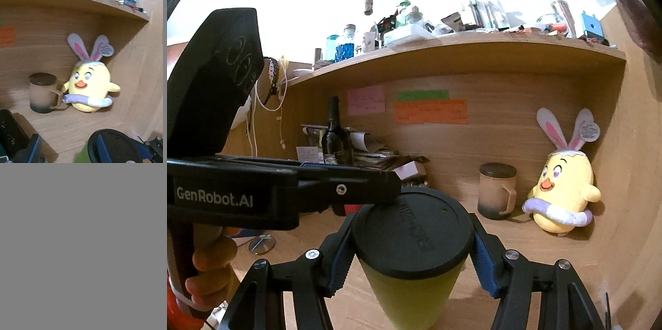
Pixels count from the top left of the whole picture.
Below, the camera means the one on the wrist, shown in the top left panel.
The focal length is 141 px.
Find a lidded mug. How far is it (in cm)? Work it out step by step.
Pixel: (43, 97)
Edge pixels: (45, 72), (46, 113)
Span in the image = √((46 − 45)² + (113 − 72)²) = 41 px
True span ≈ 13.7 cm
Distance from the camera = focal length × true span / span in the image = 141 × 13.7 / 41 = 47.1 cm
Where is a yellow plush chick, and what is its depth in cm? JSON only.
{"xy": [90, 91], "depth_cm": 44.6}
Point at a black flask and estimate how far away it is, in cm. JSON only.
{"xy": [12, 132], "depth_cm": 29.9}
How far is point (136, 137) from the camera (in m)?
0.42
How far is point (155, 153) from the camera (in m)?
0.14
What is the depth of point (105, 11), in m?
0.34
